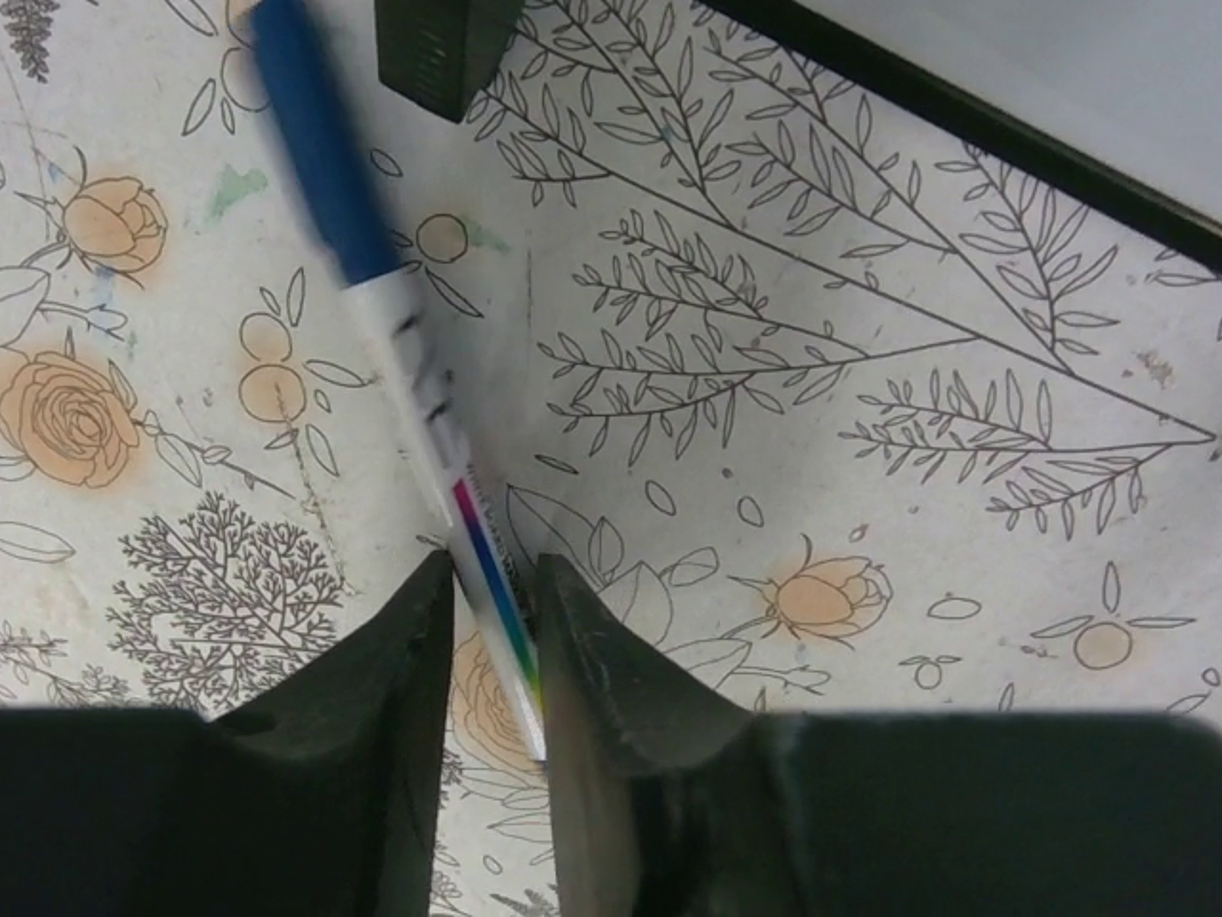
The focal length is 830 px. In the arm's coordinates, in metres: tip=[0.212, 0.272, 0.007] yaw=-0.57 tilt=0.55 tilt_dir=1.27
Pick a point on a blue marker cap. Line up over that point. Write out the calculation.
Blue marker cap: at (300, 85)
Where the gripper would land: (498, 569)
Error right in the image ≈ -0.029 m
Error up in the image ≈ 0.080 m
Image right, in the arm's axes = (cos(yaw), sin(yaw)) = (cos(-0.57), sin(-0.57)) = (0.842, -0.540)
Image up, in the arm's axes = (-sin(yaw), cos(yaw)) = (0.540, 0.842)
Move = error right · image right + error up · image up = -0.029 · (0.842, -0.540) + 0.080 · (0.540, 0.842) = (0.019, 0.083) m
Target = tip + move = (0.212, 0.272) + (0.019, 0.083) = (0.231, 0.355) m
Distance to move = √(0.019² + 0.083²) = 0.085 m
Lined up to begin with (within 0.02 m)? 0.085 ≥ 0.02, so no
